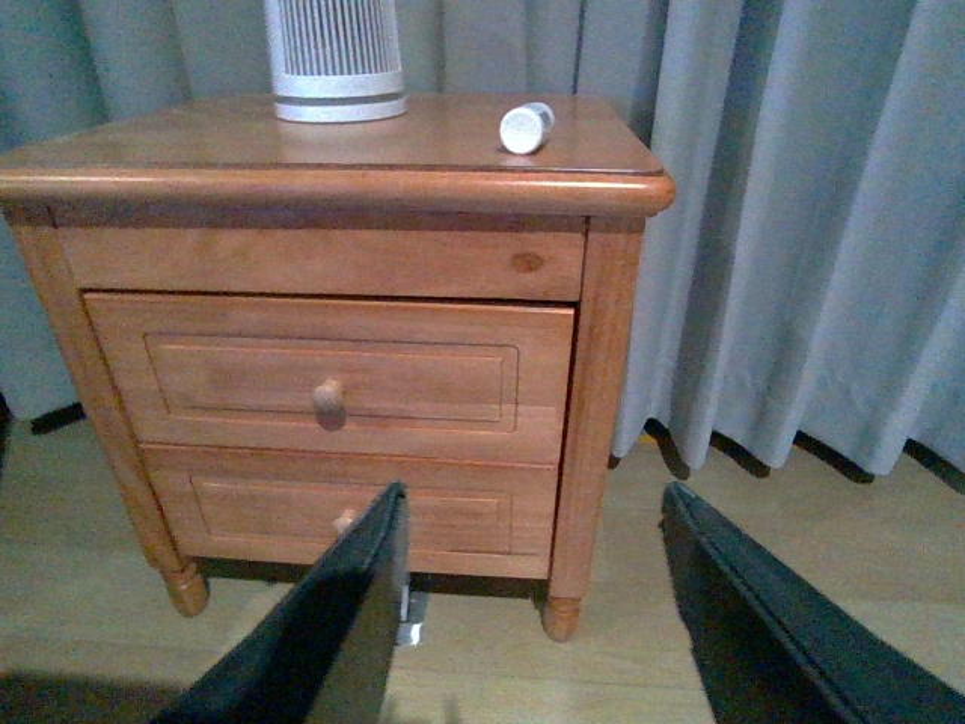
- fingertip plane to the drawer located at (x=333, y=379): 344 millimetres.
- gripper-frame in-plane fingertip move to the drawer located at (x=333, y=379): Left: 131 millimetres, down: 183 millimetres.
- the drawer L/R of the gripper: Left.
